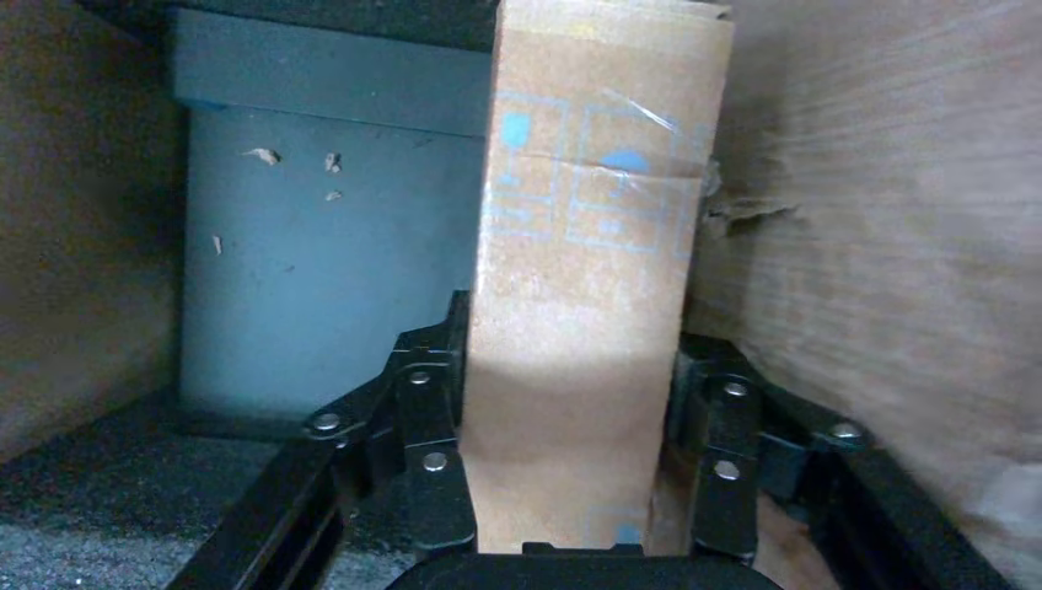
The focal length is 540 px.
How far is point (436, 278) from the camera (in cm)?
29.4
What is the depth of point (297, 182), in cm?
28.0
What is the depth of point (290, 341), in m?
0.298
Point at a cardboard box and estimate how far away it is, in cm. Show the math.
Position in the image: (610, 66)
Opposite edges: (478, 266), (684, 284)
Size in the image = sqrt((684 - 478)**2 + (284 - 266)**2) = 207 px
Actual size ~ 4.8 cm
Distance from the camera = focal length * actual size / size in the image = 540 * 4.8 / 207 = 12.5 cm
